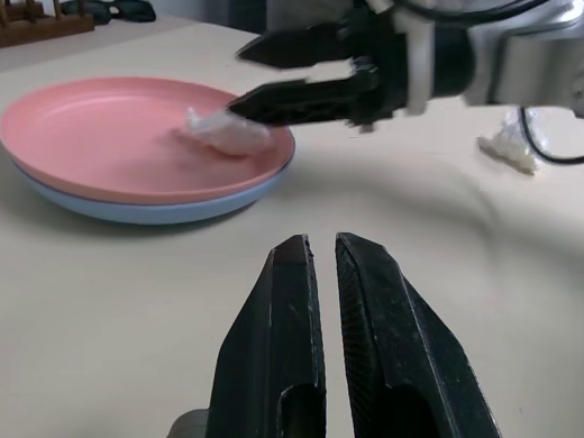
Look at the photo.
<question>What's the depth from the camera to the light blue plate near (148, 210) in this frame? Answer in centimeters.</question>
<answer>Close to 23.9 cm.</answer>
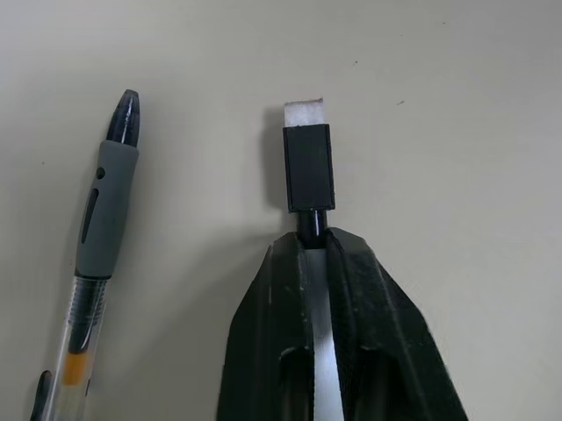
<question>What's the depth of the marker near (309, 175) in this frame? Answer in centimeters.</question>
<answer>Close to 9.4 cm.</answer>
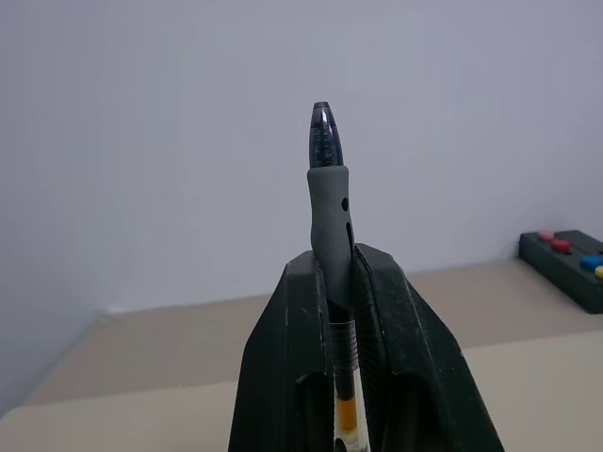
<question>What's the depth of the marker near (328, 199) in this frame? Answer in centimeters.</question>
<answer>Close to 8.9 cm.</answer>
